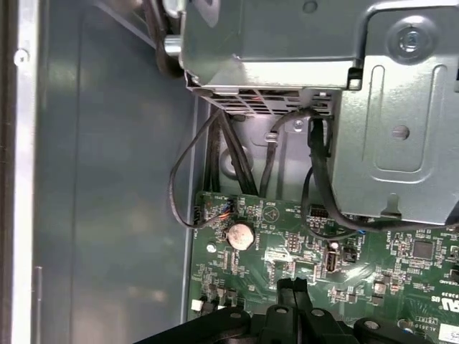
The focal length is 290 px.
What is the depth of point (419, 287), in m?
0.188
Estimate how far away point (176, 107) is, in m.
0.184
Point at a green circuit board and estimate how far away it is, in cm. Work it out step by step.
Position in the image: (388, 275)
Edge pixels: (192, 255), (453, 279)
Apparent size = sqrt((453 - 192)^2 + (279 - 255)^2) = 262 px
True size ≈ 18.2 cm
Distance = focal length * true size / apparent size = 290 * 18.2 / 262 = 20.1 cm
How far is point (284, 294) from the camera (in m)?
0.137
